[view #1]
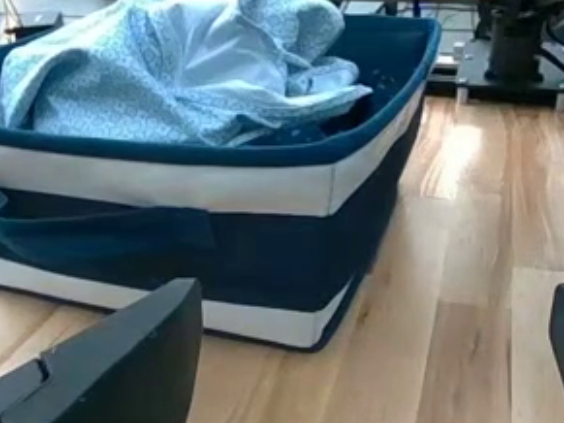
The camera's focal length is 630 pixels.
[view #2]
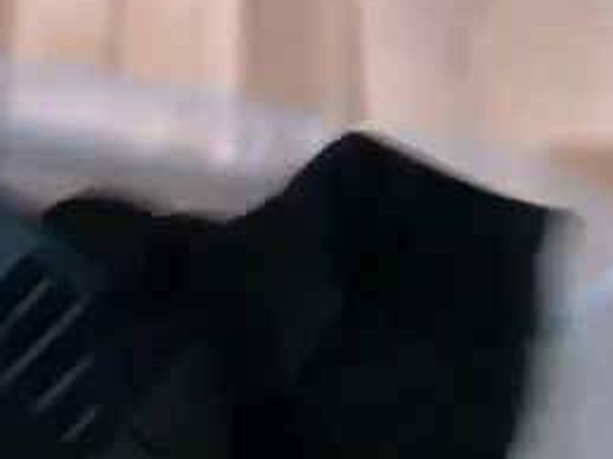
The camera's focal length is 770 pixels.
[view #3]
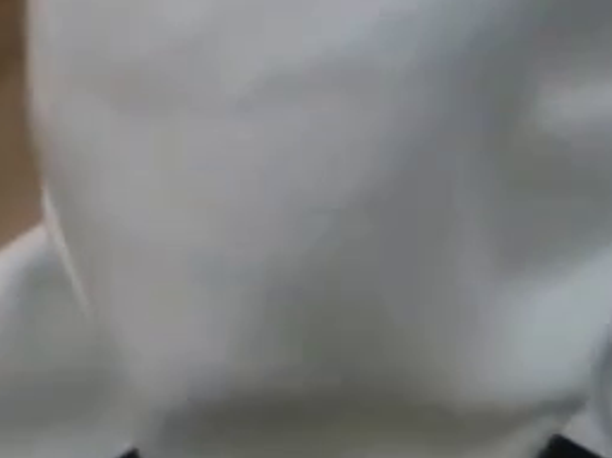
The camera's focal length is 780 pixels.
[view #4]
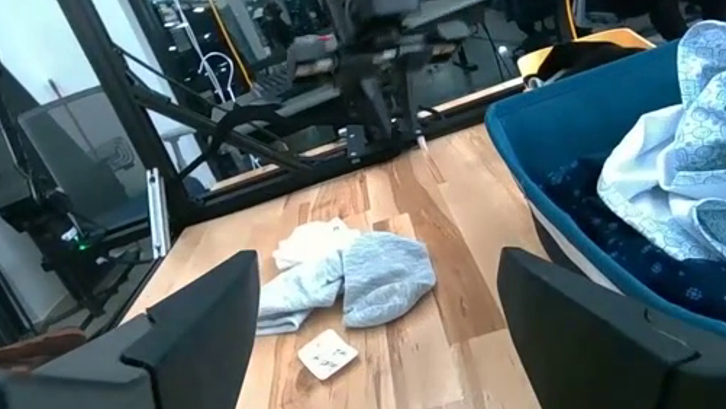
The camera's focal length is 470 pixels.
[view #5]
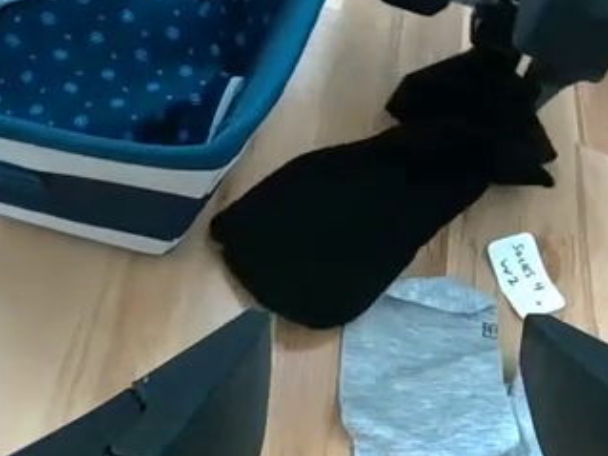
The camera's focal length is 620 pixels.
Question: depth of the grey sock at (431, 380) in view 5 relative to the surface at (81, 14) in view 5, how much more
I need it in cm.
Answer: 4 centimetres

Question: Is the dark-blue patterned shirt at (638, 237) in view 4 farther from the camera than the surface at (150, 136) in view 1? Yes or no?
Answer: No

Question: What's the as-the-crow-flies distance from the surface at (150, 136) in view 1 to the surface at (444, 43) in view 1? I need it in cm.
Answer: 64 centimetres

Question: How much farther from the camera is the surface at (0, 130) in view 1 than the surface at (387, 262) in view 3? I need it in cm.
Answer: 22 centimetres

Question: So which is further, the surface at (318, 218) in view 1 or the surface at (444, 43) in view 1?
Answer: The surface at (444, 43) in view 1

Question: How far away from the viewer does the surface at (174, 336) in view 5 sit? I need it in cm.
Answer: 29 centimetres

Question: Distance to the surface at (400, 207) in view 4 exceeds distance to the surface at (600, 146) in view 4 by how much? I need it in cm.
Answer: 20 centimetres

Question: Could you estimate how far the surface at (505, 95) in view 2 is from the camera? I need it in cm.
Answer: 26 centimetres

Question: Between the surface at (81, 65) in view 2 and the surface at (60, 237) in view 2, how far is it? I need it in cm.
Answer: 14 centimetres

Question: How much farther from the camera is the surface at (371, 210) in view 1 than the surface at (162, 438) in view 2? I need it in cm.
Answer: 28 centimetres

